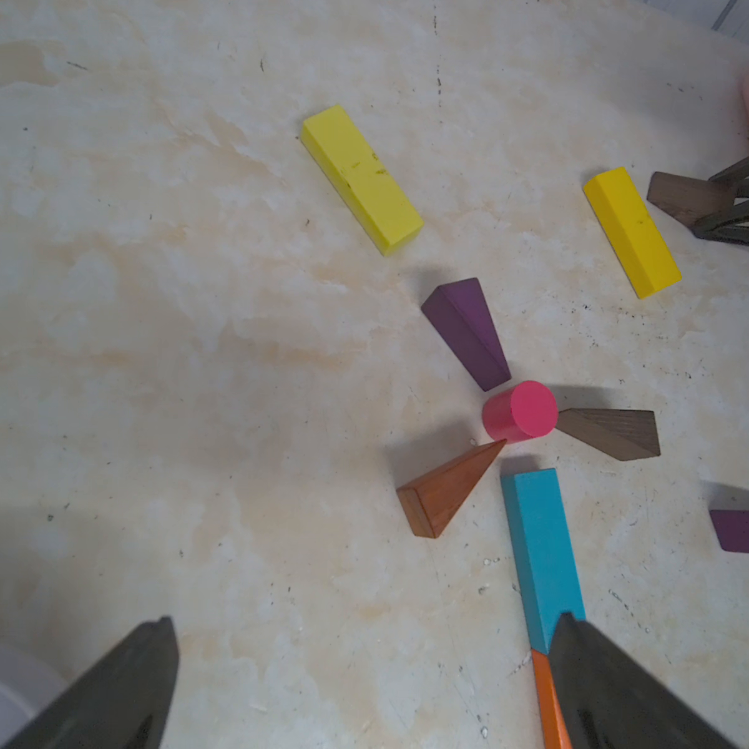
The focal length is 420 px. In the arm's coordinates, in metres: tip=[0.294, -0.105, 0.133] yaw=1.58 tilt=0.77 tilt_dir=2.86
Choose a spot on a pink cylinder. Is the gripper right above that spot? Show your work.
Pink cylinder: pixel (518, 412)
Where the gripper would land: (287, 569)
Error right in the image ≈ 0.118 m
Error up in the image ≈ 0.076 m
Image right, in the arm's axes = (cos(yaw), sin(yaw)) = (cos(1.58), sin(1.58)) = (-0.009, 1.000)
Image up, in the arm's axes = (-sin(yaw), cos(yaw)) = (-1.000, -0.009)
Move = error right · image right + error up · image up = 0.118 · (-0.009, 1.000) + 0.076 · (-1.000, -0.009) = (-0.077, 0.117) m
Target = tip + move = (0.294, -0.105) + (-0.077, 0.117) = (0.217, 0.012) m
Distance to move = √((-0.077)² + 0.117²) = 0.140 m
Lined up (within 0.02 m)? 0.140 ≥ 0.02, so no
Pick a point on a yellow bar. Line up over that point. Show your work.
Yellow bar: pixel (377, 201)
Where the gripper would land: (287, 569)
Error right in the image ≈ 0.044 m
Error up in the image ≈ 0.196 m
Image right, in the arm's axes = (cos(yaw), sin(yaw)) = (cos(1.58), sin(1.58)) = (-0.009, 1.000)
Image up, in the arm's axes = (-sin(yaw), cos(yaw)) = (-1.000, -0.009)
Move = error right · image right + error up · image up = 0.044 · (-0.009, 1.000) + 0.196 · (-1.000, -0.009) = (-0.196, 0.042) m
Target = tip + move = (0.294, -0.105) + (-0.196, 0.042) = (0.098, -0.063) m
Distance to move = √((-0.196)² + 0.042²) = 0.200 m
Lined up to begin with (within 0.02 m)? 0.200 ≥ 0.02, so no
